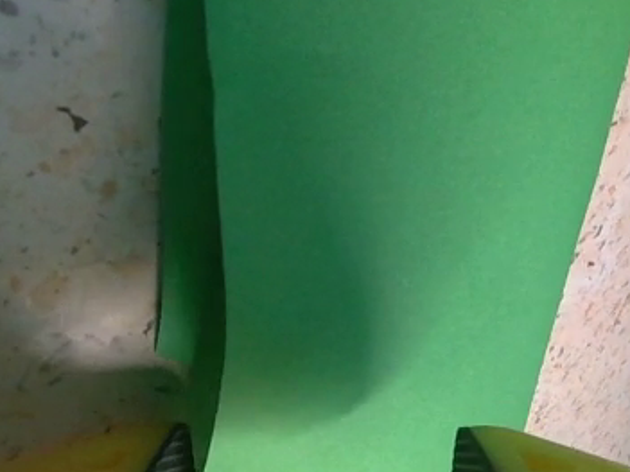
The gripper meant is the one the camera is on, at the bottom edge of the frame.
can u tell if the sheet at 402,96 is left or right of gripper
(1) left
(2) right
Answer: 2
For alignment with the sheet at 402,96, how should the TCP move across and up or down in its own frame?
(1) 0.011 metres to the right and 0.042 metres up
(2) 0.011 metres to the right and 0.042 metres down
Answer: 1
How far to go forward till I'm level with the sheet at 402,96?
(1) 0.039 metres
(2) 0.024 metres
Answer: 2
